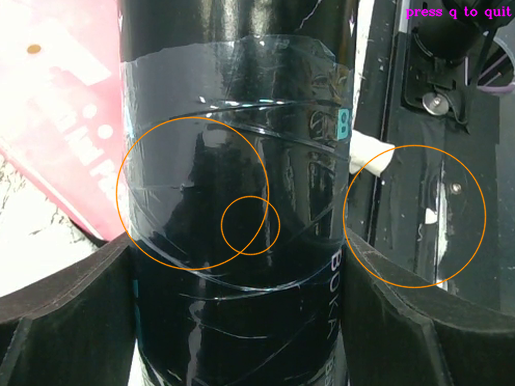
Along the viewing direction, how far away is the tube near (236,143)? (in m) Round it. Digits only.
0.09

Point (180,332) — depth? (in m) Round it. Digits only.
0.11

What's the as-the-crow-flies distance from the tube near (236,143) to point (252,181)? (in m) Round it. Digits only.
0.01

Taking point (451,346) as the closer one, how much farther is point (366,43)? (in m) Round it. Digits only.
0.41

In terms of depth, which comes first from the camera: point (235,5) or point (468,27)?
point (235,5)

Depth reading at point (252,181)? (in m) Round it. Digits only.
0.09

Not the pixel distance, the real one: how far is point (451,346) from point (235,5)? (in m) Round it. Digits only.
0.08

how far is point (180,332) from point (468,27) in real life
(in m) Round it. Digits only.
0.43

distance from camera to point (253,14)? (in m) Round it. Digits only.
0.09

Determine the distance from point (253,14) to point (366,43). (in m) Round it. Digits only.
0.42

